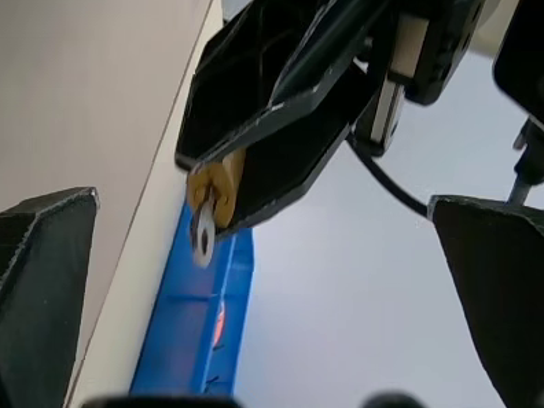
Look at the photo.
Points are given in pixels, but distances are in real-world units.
Distance from point column 410, row 21 to point column 430, row 94?
Answer:
about 0.9 inches
Now determine: point column 147, row 197 or point column 186, row 149, which is farther from the camera?
Answer:
point column 147, row 197
What's the depth to point column 410, row 21?
Answer:
about 5.0 inches
Let me know whether point column 489, row 208 is farther from the camera than 6 inches. (Y/N)
Answer:
N
Point column 125, row 105 and point column 489, row 208: distance?
Answer:
about 11.1 inches
farther from camera: point column 125, row 105 than point column 526, row 230? (Y/N)
Answer:
Y
distance from point column 147, row 197 to point column 526, row 230?
Answer:
about 14.0 inches
Along the viewing direction, how far away is point column 430, row 94?
Answer:
about 5.7 inches
